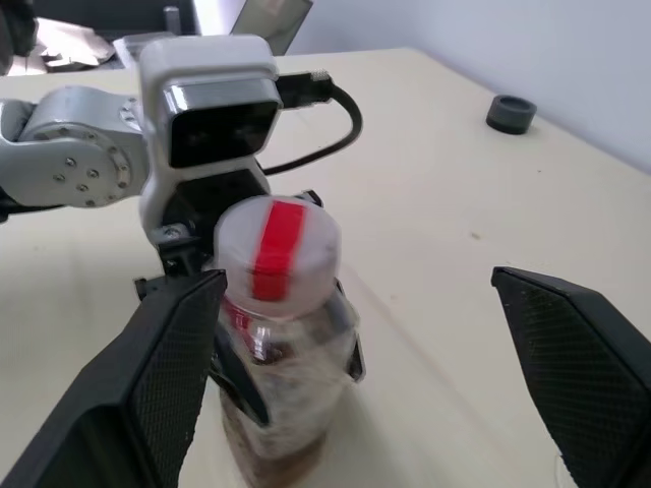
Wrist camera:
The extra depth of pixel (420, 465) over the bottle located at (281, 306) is 10 centimeters.
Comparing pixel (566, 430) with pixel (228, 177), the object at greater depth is pixel (228, 177).
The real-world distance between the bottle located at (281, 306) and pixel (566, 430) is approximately 8 centimeters.
